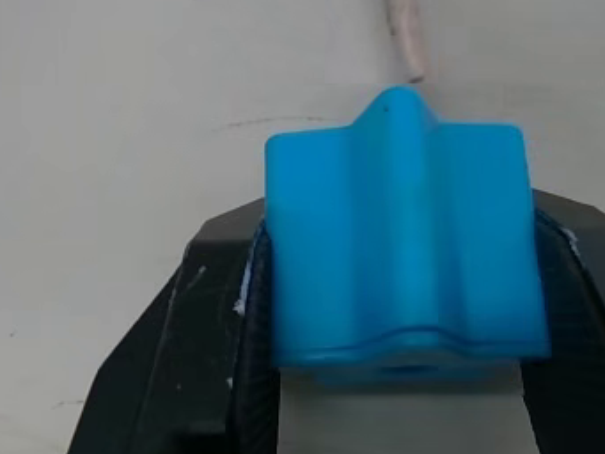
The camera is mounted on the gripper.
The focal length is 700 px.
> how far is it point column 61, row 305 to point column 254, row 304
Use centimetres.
4.2
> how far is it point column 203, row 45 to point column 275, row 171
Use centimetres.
3.8
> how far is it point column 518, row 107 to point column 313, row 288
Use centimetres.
4.6
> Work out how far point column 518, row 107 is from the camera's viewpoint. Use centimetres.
10.2
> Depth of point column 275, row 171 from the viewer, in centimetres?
8.5
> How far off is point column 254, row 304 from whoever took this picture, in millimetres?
72
